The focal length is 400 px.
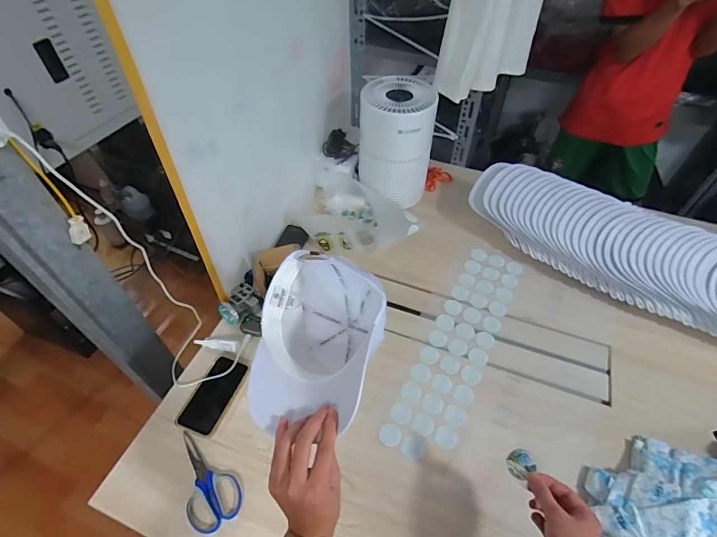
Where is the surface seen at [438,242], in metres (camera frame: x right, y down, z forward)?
(0.220, -0.071, 1.084)

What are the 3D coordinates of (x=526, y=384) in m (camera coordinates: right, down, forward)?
(0.348, 0.239, 0.817)

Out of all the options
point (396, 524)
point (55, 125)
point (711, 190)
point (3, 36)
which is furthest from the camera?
point (711, 190)

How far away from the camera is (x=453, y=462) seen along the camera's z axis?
72.3cm

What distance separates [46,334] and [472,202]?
1.825 meters

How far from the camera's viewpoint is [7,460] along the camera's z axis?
1406mm

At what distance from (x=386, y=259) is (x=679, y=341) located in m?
0.671

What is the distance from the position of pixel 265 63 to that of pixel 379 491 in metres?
0.848

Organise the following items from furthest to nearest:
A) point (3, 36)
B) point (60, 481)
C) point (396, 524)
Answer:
1. point (60, 481)
2. point (3, 36)
3. point (396, 524)

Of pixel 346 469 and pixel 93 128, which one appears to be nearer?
pixel 346 469

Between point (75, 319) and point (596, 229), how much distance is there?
111.3 centimetres

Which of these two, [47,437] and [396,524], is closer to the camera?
[396,524]

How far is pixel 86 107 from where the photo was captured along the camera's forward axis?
1.187 metres

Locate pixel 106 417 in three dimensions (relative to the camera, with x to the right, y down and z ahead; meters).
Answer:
(-0.966, 0.570, 1.516)

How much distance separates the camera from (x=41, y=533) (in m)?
1.250

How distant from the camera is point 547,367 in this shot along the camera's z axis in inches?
32.96

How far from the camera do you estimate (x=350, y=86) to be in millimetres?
1218

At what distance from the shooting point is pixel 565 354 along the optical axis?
867mm

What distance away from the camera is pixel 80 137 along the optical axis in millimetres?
1208

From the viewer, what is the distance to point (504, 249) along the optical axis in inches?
40.75

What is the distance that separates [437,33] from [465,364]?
0.810 m

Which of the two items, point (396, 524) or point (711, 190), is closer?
point (396, 524)

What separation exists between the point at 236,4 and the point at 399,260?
64.9 centimetres
